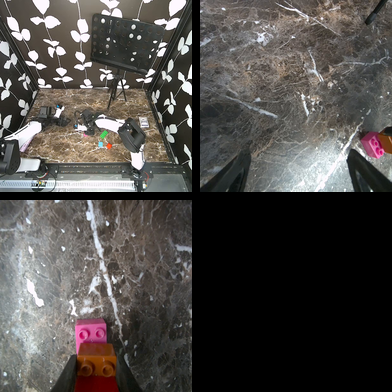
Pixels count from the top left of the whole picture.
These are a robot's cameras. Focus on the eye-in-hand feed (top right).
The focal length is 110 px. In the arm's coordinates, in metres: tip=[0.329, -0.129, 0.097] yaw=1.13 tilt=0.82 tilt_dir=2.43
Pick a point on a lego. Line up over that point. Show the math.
Lego: pixel (390, 144)
Spot straight below the gripper: (283, 143)
Error right in the image ≈ 0.172 m
Error up in the image ≈ -0.003 m
Image right, in the arm's axes = (cos(yaw), sin(yaw)) = (cos(1.13), sin(1.13)) = (0.427, 0.904)
Image up, in the arm's axes = (-sin(yaw), cos(yaw)) = (-0.904, 0.427)
Move = error right × image right + error up × image up = 0.172 × (0.427, 0.904) + (-0.003) × (-0.904, 0.427) = (0.076, 0.154) m
Target = tip + move = (0.329, -0.129) + (0.076, 0.154) = (0.405, 0.025) m
Length of the move = √(0.076² + 0.154²) = 0.172 m
Lined up before the move (within 0.02 m)? 0.172 ≥ 0.02, so no
